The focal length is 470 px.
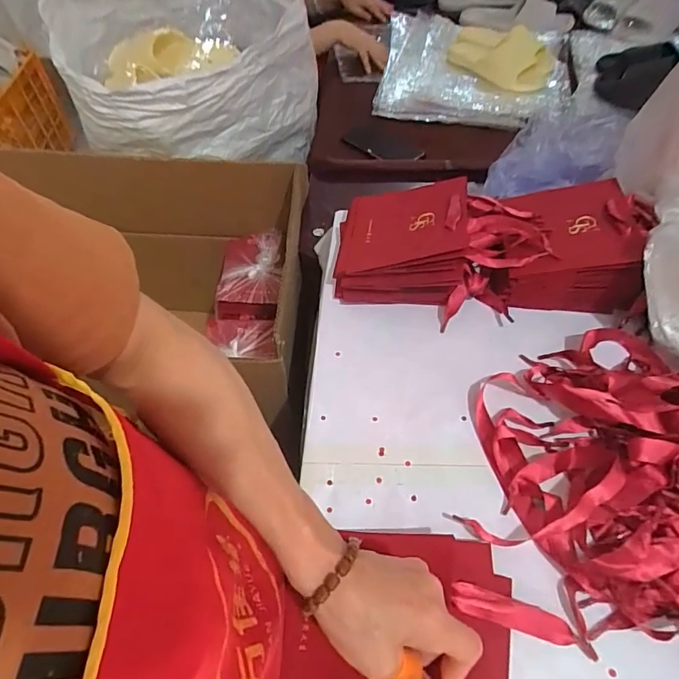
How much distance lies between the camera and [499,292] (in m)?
0.553

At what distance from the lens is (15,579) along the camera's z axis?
13.2 centimetres

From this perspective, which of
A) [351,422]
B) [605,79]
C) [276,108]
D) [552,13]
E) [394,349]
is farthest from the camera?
[552,13]

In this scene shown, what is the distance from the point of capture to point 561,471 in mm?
441

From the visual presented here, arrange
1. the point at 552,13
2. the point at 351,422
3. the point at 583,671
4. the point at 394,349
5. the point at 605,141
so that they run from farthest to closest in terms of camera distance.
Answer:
the point at 552,13
the point at 605,141
the point at 394,349
the point at 351,422
the point at 583,671

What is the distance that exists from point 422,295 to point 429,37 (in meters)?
0.890

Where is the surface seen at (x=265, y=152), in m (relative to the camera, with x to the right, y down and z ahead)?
(-0.149, -0.374, 0.940)

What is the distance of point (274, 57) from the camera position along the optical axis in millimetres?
812

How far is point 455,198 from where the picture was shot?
548 mm

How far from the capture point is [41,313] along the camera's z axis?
0.223m

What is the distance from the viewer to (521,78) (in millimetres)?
1031

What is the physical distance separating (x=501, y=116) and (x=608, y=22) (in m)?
0.580

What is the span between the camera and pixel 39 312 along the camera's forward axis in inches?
8.72

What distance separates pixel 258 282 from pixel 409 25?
0.814m

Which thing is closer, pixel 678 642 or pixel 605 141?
pixel 678 642

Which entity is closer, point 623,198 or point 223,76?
point 623,198

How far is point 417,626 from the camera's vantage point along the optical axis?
0.272 metres

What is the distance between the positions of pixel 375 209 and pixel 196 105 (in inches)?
15.15

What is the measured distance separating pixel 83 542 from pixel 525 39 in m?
1.294

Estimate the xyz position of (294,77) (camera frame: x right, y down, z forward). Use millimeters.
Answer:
(-83, -482, 865)

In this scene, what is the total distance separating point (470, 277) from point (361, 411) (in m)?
0.198

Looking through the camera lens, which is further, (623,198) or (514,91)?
(514,91)

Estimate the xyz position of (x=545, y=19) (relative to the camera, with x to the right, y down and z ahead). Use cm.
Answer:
(54.6, -84.7, 124.3)
